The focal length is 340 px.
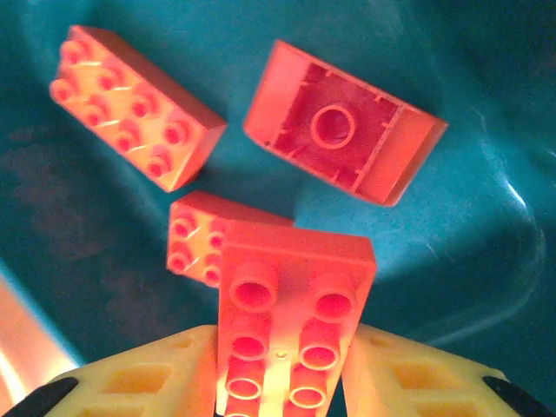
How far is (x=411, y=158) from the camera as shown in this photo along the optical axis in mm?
104

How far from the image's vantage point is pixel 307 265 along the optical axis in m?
0.070

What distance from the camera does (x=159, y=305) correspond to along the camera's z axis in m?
0.151

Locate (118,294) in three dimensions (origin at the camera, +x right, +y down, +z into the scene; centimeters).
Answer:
(-6.5, 3.4, 13.9)

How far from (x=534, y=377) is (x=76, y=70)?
0.189 metres

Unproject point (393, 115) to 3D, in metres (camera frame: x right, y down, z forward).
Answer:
(0.034, -0.029, 0.100)

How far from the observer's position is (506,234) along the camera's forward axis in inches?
4.67

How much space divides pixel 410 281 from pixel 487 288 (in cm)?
2.7

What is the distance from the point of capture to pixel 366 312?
150 millimetres

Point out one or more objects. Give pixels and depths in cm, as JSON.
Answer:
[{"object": "orange brick", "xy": [295, 321], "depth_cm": 7.8}]

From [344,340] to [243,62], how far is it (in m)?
0.103

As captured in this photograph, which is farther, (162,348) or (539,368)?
(539,368)

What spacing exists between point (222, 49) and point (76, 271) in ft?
0.336

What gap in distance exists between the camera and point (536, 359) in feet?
0.346

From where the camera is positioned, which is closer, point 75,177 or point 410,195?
point 410,195

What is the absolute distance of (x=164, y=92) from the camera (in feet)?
0.412

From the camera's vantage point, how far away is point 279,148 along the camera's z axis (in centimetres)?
11.4

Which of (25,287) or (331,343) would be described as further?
(25,287)
